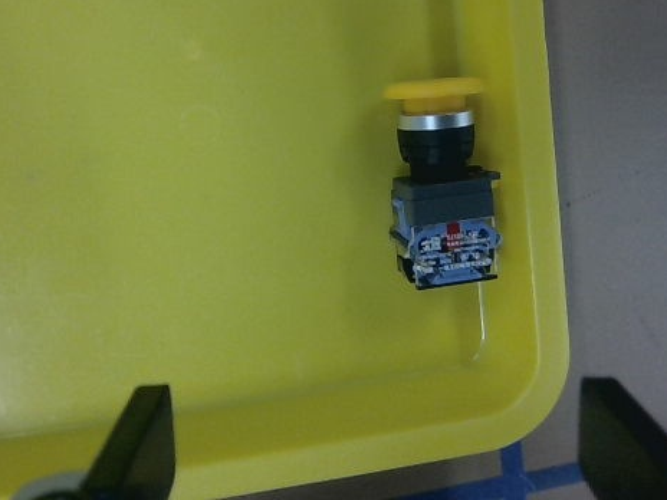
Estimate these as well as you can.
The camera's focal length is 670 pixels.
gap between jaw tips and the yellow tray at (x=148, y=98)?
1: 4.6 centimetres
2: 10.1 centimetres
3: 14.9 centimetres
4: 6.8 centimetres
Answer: 3
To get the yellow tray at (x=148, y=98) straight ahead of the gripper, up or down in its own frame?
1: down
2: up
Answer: 2
